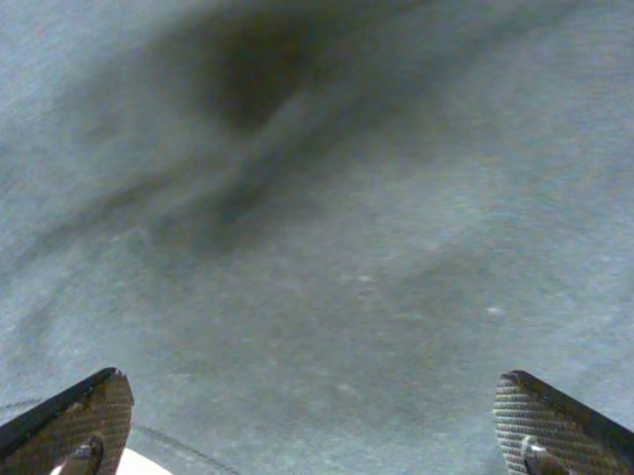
The black T-shirt near <488, 232> within 5cm of the fingers' ends?

No

